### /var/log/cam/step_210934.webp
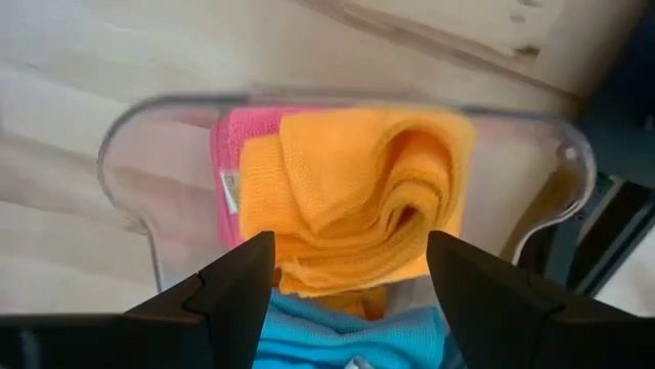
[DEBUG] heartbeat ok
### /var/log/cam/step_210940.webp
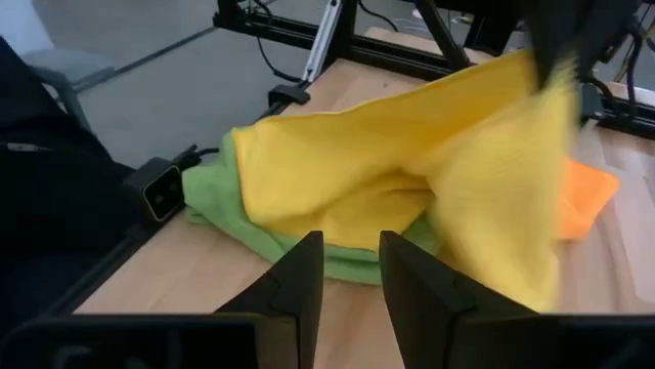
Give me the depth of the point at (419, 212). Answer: 31.2 centimetres
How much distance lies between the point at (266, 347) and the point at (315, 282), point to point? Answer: 4.1 centimetres
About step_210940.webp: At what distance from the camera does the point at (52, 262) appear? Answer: 29.0 centimetres
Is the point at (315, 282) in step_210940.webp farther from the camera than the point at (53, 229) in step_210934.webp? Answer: Nope
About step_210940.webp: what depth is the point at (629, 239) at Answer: 34.3 centimetres
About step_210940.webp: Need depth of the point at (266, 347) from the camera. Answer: 3.8 centimetres
